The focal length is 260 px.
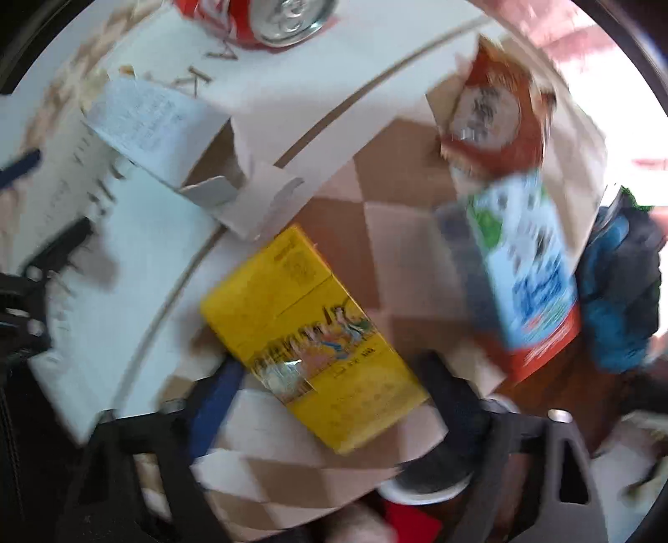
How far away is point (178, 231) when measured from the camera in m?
0.118

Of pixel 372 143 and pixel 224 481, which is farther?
pixel 224 481

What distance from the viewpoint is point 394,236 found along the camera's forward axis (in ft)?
0.391

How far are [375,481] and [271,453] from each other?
76mm

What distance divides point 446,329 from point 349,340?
0.054 m

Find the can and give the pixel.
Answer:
[261,18]

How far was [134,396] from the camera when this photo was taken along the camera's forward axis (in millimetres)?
130

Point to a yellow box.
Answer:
(313, 334)

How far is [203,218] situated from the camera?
11.7cm

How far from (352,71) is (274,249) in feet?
0.366

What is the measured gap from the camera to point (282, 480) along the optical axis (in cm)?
13.8

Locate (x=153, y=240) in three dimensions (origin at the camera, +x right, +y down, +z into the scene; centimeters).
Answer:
(-10.1, -2.5, 11.8)

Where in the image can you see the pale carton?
[153,125]

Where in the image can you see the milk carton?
(523, 267)

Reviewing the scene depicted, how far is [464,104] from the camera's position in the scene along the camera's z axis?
0.348ft

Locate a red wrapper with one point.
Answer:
(494, 119)

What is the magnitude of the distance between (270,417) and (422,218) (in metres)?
0.134

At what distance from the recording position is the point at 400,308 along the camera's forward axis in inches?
4.84

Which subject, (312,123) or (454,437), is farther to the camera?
(312,123)

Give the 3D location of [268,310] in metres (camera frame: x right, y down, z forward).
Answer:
(-0.028, 0.011, 0.109)

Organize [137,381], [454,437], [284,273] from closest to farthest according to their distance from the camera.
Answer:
[454,437] → [284,273] → [137,381]

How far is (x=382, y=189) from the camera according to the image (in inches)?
4.58
